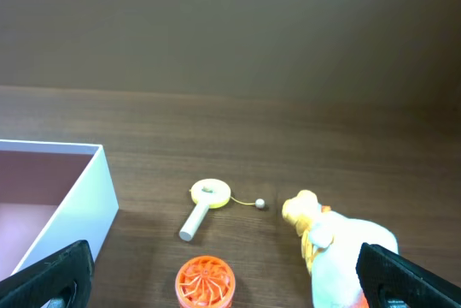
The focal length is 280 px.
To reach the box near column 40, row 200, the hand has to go left.
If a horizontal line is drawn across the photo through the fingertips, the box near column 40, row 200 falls above it.
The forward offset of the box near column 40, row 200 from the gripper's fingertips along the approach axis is 0.202 meters.
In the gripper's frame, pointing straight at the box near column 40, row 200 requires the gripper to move down.
